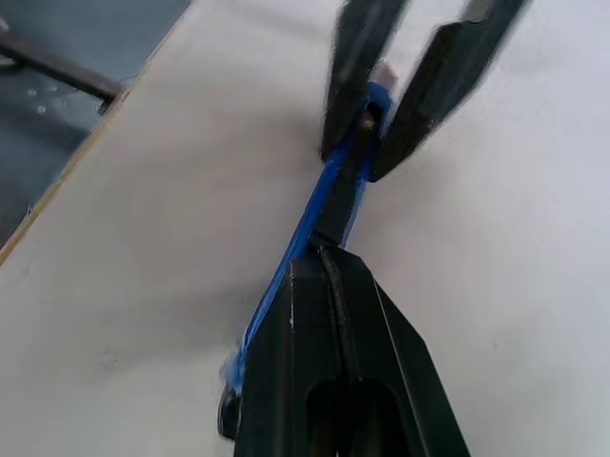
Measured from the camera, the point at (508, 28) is 8.8 cm away.
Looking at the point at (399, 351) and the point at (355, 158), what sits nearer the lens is the point at (399, 351).
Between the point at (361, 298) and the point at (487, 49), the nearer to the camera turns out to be the point at (361, 298).
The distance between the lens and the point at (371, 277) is 7.3 cm.
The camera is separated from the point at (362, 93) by 10.3 cm.
